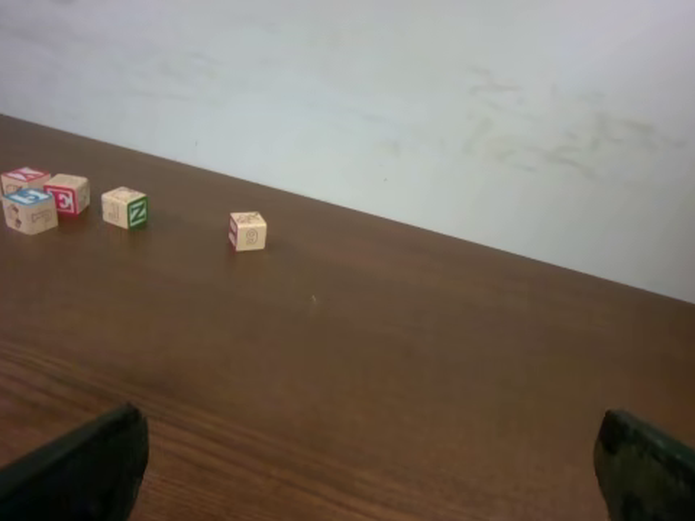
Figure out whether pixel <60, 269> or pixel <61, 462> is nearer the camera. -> pixel <61, 462>
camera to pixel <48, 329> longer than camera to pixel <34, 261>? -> no
